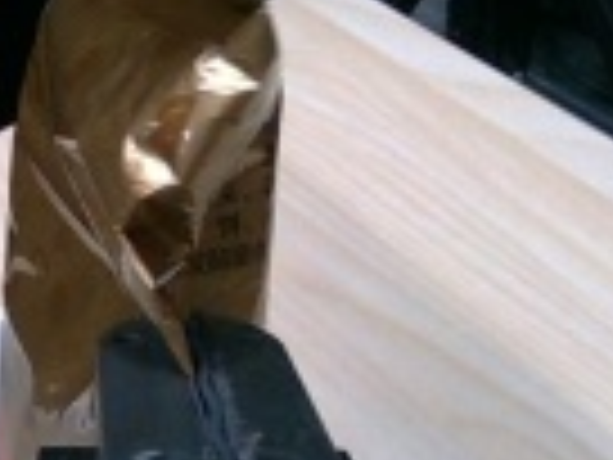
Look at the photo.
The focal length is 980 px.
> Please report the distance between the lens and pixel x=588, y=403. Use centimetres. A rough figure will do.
28
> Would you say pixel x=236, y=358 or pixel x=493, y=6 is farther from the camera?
pixel x=493, y=6
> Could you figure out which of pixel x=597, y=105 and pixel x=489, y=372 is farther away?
pixel x=597, y=105
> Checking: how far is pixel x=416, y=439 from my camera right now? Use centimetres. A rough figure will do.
27
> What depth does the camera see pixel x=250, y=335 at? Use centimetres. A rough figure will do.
11
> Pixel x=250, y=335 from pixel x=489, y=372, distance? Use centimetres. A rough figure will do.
19
